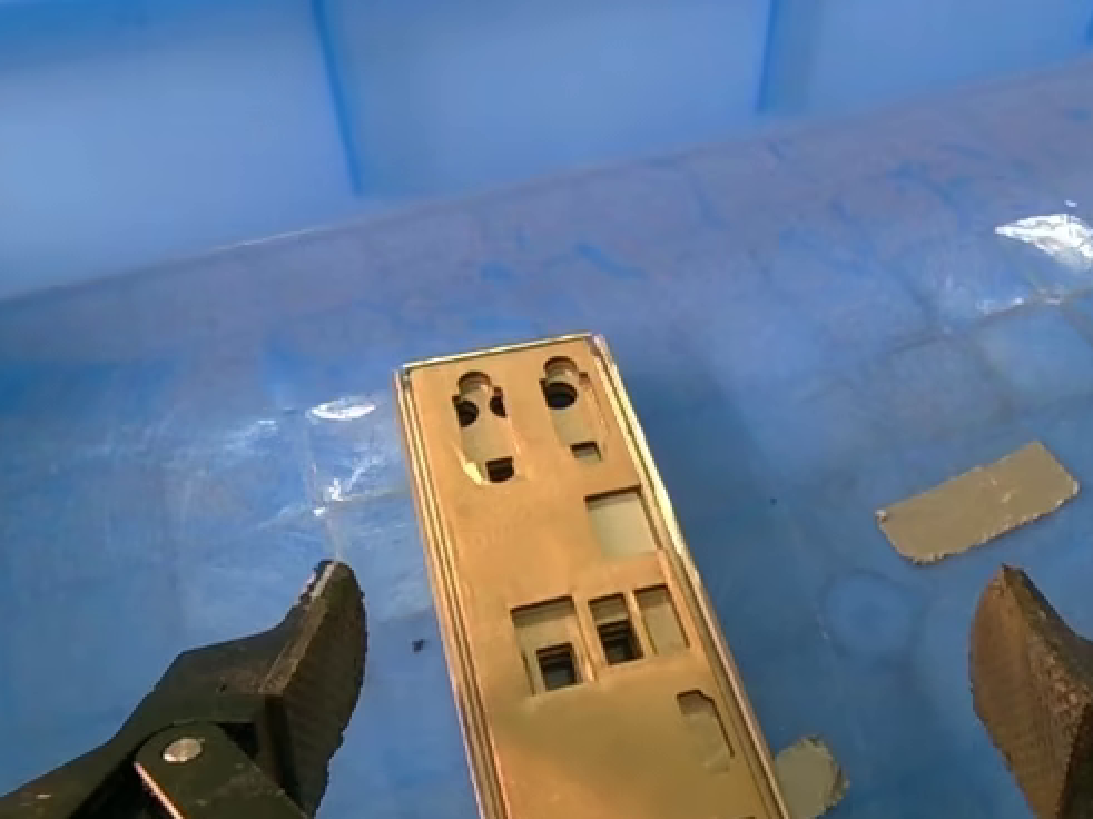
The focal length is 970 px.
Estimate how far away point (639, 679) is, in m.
0.160
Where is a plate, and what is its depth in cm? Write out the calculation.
Position in the image: (597, 671)
Edges: (459, 718), (734, 662)
Apparent size = √((734 − 459)² + (718 − 662)²) = 281 px
Actual size ≈ 4.6 cm
Distance from the camera = focal length × actual size / apparent size = 970 × 4.6 / 281 = 15.9 cm
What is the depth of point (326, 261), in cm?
25.2
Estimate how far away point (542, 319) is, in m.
0.241
